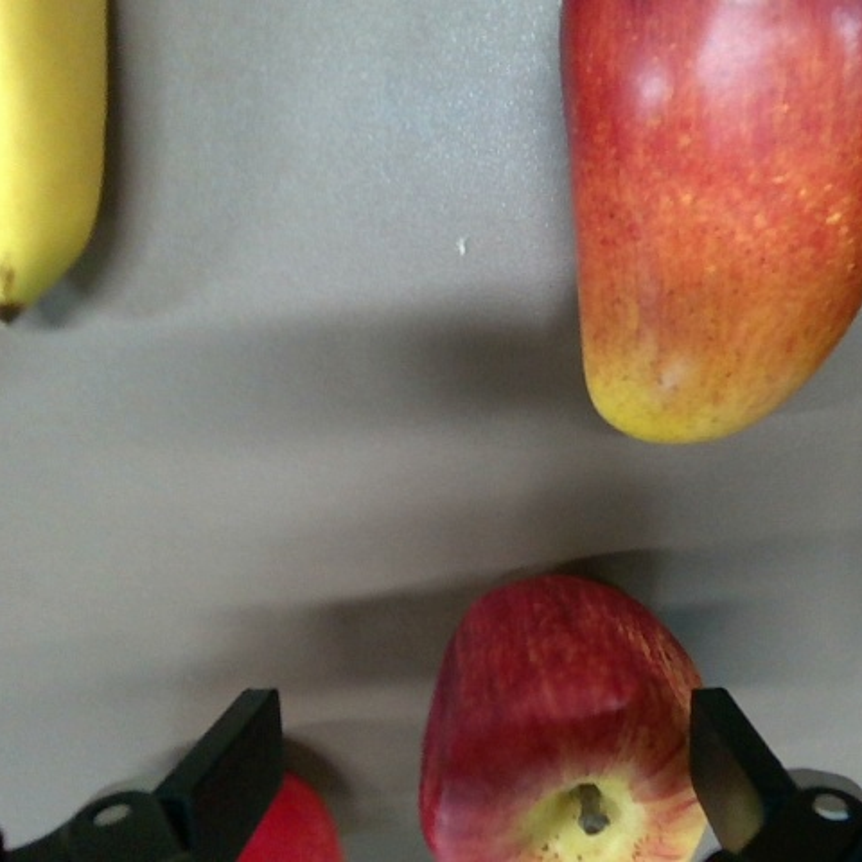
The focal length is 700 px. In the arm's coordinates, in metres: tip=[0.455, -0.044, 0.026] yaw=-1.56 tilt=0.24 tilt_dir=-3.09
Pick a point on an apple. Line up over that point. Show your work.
Apple: pixel (566, 744)
Going straight down, the gripper lands at: (489, 701)
Offset right in the picture ≈ 0.017 m
Offset up in the picture ≈ 0.009 m, after correcting for the viewing angle (in raw pixels, the point is below the landing spot)
Picture right, in the arm's axes = (cos(yaw), sin(yaw)) = (cos(-1.56), sin(-1.56)) = (0.011, -1.000)
Picture up, in the arm's axes = (-sin(yaw), cos(yaw)) = (1.000, 0.011)
Move = offset right * picture right + offset up * picture up = 0.017 * (0.011, -1.000) + 0.009 * (1.000, 0.011) = (0.009, -0.017) m
Goal = tip + move = (0.455, -0.044) + (0.009, -0.017) = (0.464, -0.061) m
Distance to move = sqrt(0.009^2 + (-0.017)^2) = 0.019 m
Lined up already (within 0.02 m)? 0.019 < 0.02, so yes
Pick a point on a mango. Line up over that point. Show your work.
Mango: pixel (735, 205)
Going straight down, the gripper lands at: (489, 701)
Offset right in the picture ≈ 0.045 m
Offset up in the picture ≈ 0.111 m
Picture right, in the arm's axes = (cos(yaw), sin(yaw)) = (cos(-1.56), sin(-1.56)) = (0.011, -1.000)
Picture up, in the arm's axes = (-sin(yaw), cos(yaw)) = (1.000, 0.011)
Move = offset right * picture right + offset up * picture up = 0.045 * (0.011, -1.000) + 0.111 * (1.000, 0.011) = (0.111, -0.044) m
Goal = tip + move = (0.455, -0.044) + (0.111, -0.044) = (0.566, -0.088) m
Distance to move = sqrt(0.111^2 + (-0.044)^2) = 0.119 m
Lined up already (within 0.02 m)? 0.119 >= 0.02, so no
